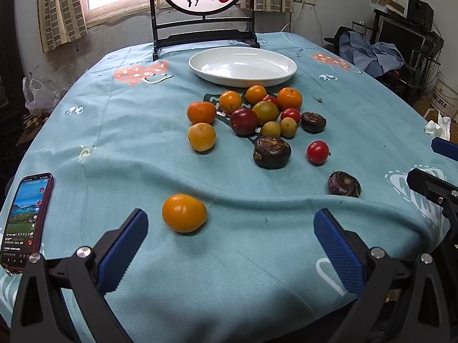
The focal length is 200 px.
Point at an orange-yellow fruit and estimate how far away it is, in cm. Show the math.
Position in the image: (183, 212)
Edges: (163, 203), (203, 223)
Apparent size = √((203 − 163)² + (223 − 203)²) = 45 px
Actual size ≈ 4.0 cm
Depth = focal length × actual size / apparent size = 200 × 4.0 / 45 = 17.8 cm
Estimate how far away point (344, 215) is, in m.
0.177
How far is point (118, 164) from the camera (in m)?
0.234
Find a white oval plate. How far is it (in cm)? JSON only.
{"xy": [229, 66], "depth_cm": 48.6}
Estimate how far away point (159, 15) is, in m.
0.995
